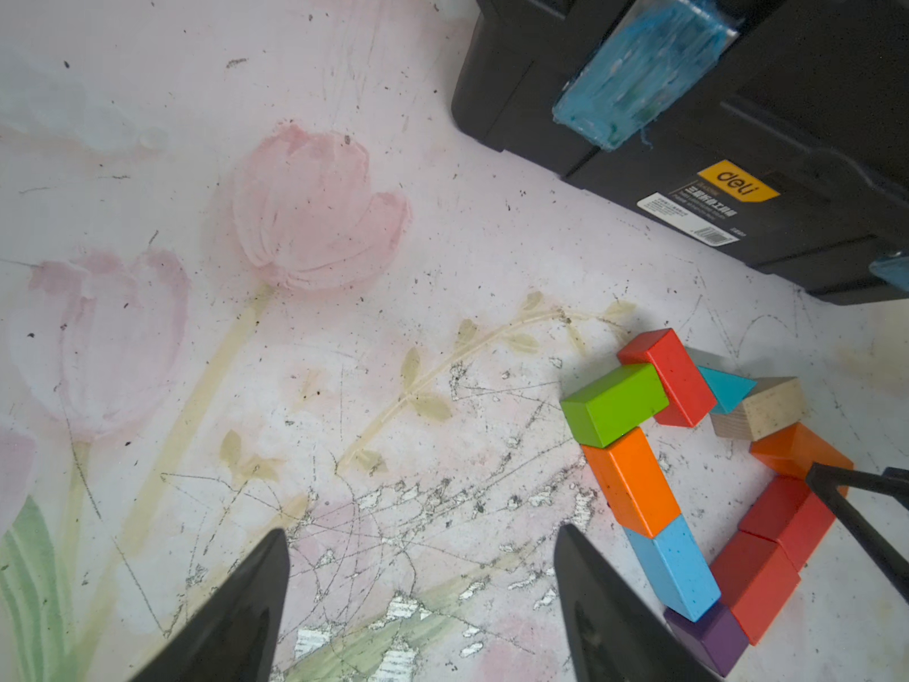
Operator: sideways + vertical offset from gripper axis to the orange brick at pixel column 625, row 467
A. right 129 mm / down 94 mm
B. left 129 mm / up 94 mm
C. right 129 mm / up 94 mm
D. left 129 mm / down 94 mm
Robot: A
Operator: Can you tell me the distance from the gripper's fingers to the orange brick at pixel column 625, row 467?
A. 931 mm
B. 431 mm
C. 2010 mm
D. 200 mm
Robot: D
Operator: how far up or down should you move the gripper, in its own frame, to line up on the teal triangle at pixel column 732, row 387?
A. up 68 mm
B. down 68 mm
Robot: B
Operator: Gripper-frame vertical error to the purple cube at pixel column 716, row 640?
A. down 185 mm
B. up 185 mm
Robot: A
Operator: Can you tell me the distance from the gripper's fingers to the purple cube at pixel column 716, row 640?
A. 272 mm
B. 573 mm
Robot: A
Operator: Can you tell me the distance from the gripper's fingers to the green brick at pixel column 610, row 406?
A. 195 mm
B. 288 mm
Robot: A
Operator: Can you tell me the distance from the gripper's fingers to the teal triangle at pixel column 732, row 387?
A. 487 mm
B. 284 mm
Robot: B
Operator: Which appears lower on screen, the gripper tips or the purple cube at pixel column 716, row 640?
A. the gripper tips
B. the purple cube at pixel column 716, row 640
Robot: B
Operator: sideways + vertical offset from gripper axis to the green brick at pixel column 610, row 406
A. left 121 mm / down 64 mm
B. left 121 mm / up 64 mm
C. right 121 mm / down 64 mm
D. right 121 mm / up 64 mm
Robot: C
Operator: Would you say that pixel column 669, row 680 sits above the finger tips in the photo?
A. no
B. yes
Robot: A
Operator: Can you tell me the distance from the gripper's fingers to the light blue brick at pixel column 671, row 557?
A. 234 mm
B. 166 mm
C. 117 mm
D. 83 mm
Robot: A
